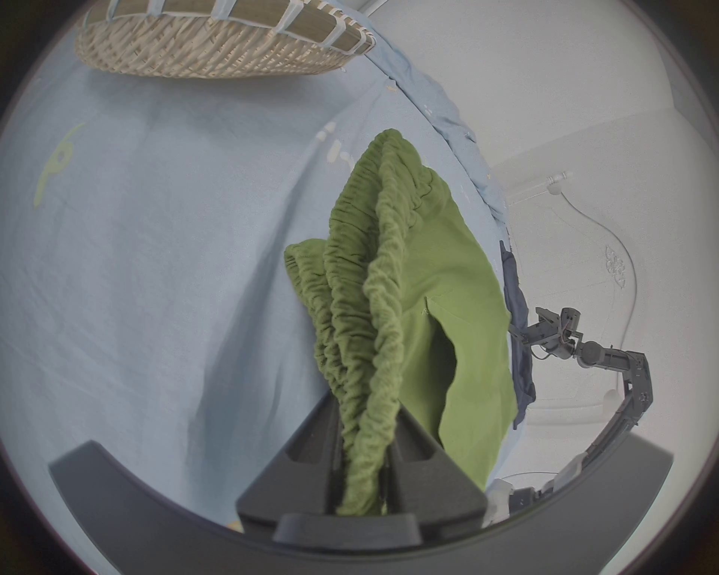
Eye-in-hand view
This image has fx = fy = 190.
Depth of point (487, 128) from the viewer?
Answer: 107.3 centimetres
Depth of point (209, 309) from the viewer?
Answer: 6.8 centimetres
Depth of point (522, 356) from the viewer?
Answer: 55.2 centimetres
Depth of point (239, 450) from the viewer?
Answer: 6.2 centimetres
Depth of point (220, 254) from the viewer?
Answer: 7.4 centimetres
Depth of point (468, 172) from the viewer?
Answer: 57.1 centimetres
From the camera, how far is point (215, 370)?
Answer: 6.5 centimetres
